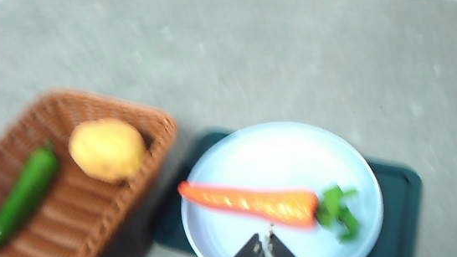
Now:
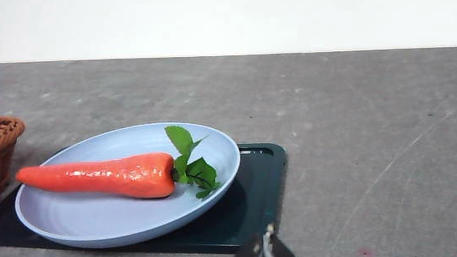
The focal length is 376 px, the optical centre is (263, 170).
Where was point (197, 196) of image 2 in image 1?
[338, 237]
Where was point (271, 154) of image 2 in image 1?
[406, 182]
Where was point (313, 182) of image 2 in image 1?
[448, 229]
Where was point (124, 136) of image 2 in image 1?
[260, 134]
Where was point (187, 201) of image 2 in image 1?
[325, 236]
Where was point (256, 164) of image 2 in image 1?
[390, 192]
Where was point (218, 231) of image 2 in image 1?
out of view
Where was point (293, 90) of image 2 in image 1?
[433, 69]
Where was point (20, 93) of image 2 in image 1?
[139, 22]
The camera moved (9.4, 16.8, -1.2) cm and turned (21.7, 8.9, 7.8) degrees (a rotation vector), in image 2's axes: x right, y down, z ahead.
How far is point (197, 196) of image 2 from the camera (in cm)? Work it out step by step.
Same point in image 1: (338, 237)
Lens distortion: small
Without the rotation = (338, 237) rotated by (-21.7, -8.9, -7.8) degrees = (305, 390)
Parallax in y = 390 − 196 = 194 px
Pixels from centre = 390 − 170 = 220 px
Depth = (focal length × move down − pixels from centre × move ahead) / parallax = (376 × 16.8 − 220 × (-1.2)) / 194 = (6316.8 − (-264)) / 194 = 6580.8 / 194 = 33.9 cm
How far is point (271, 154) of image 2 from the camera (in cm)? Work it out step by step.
Same point in image 1: (406, 182)
Lens distortion: small
Without the rotation = (406, 182) rotated by (-21.7, -8.9, -7.8) degrees = (360, 312)
Parallax in y = 312 − 154 = 158 px
Pixels from centre = 312 − 170 = 142 px
Depth = (focal length × move down − pixels from centre × move ahead) / parallax = (376 × 16.8 − 142 × (-1.2)) / 158 = (6316.8 − (-170.4)) / 158 = 6487.2 / 158 = 41.1 cm
